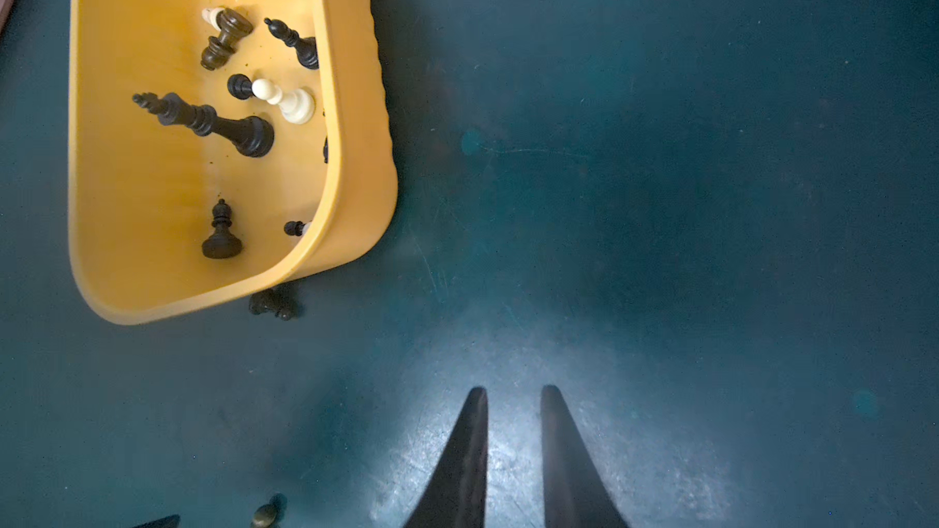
- Which half of the frame is the worse place to drop a tool that must not touch the black pawn seen at 222,245, left or right?
Options: right | left
- left
- Which thirds line would the black pawn seen at 222,245 have to cross the centre of the frame to reach: right or left?
Options: right | left
- right
